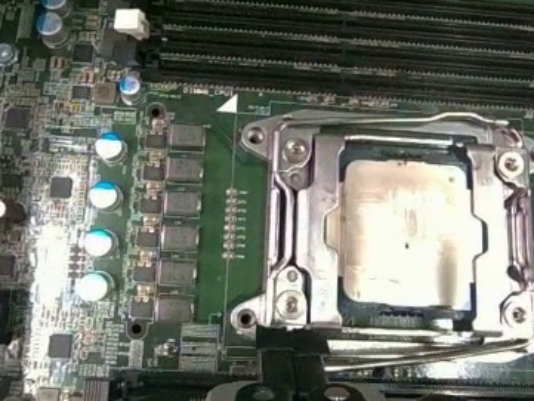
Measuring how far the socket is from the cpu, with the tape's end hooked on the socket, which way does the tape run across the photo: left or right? right
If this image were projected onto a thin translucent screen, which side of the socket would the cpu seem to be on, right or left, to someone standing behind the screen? left
